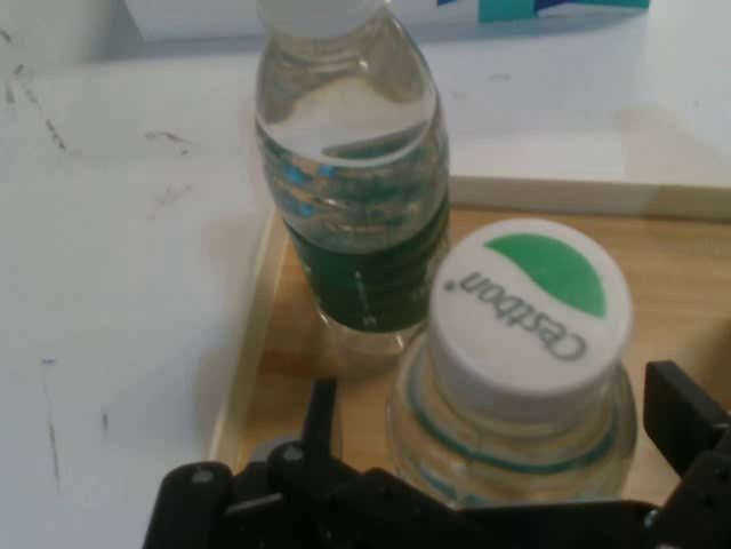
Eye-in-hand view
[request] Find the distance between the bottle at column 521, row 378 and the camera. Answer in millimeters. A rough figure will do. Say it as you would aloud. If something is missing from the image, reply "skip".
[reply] One hundred millimetres
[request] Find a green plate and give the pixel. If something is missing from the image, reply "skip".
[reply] skip
